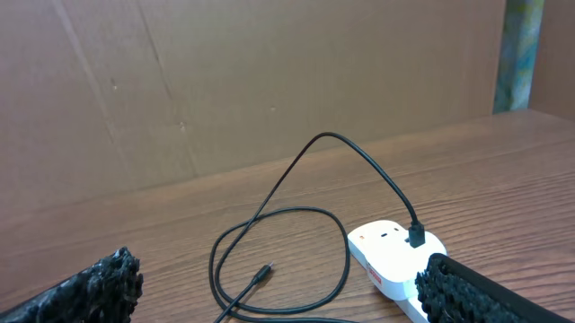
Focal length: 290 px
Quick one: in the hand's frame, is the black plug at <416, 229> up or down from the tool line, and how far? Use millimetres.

It's 89 millimetres down in the gripper's frame.

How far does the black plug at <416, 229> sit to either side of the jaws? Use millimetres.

Probably 114 millimetres right.

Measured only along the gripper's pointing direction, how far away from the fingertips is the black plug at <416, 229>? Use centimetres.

13.5 centimetres or so.

